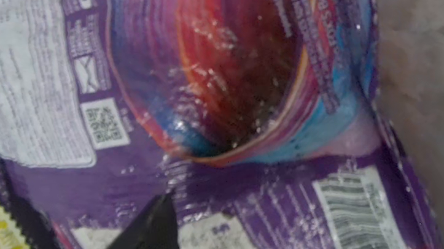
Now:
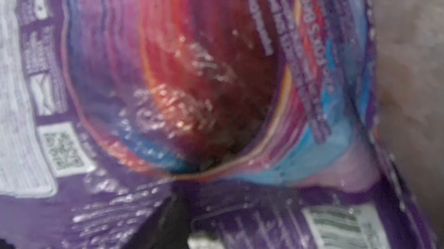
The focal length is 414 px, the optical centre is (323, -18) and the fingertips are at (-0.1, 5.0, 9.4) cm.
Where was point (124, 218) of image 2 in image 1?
[155, 188]
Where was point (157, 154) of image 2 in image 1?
[184, 133]
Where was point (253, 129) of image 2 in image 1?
[272, 104]
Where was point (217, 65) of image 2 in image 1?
[243, 46]
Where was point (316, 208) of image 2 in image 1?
[324, 177]
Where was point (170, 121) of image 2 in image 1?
[199, 98]
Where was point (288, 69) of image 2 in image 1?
[304, 49]
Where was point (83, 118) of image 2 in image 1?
[125, 94]
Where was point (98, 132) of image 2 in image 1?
[136, 108]
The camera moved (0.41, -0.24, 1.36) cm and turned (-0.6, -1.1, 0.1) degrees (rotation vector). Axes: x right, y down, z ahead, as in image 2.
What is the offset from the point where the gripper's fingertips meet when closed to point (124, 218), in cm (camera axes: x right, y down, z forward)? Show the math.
Match in image 1: (155, 188)
Lens distortion: small
With the camera's turn undone = (155, 188) rotated by (0.6, 1.1, -0.1) degrees = (165, 181)
Parallax in x = 165 - 124 = 41 px
Pixels from centre = 165 - 323 = -158 px
Depth = (focal length × move right - pixels from centre × move ahead) / parallax = (414 × 0.41 - (-158) × 1.36) / 41 = (169.74 - (-214.88)) / 41 = 384.62 / 41 = 9.4 cm
Right of the camera ≈ -4.5 cm
Down from the camera ≈ 5.0 cm
Offset = (right, down, depth) - fingertips = (-4.5, 5.0, 9.4) - (-0.1, 5.0, 9.4) = (-4.4, 0.0, 0.0) cm
Between the fingers? maybe
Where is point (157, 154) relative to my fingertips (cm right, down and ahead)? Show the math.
Match in image 1: (184, 133)
Lens distortion: small
With the camera's turn undone = (184, 133) rotated by (0.6, 1.1, -0.1) degrees = (194, 127)
Parallax in x = 194 - 157 = 37 px
Pixels from centre = 194 - 323 = -129 px
Depth = (focal length × move right - pixels from centre × move ahead) / parallax = (414 × 0.41 - (-129) × 1.36) / 37 = (169.74 - (-175.44)) / 37 = 345.18 / 37 = 9.3 cm
Right of the camera ≈ -3.7 cm
Down from the camera ≈ 3.6 cm
Offset = (right, down, depth) - fingertips = (-3.7, 3.6, 9.3) - (-0.1, 5.0, 9.4) = (-3.6, -1.4, -0.1) cm
Between the fingers? maybe
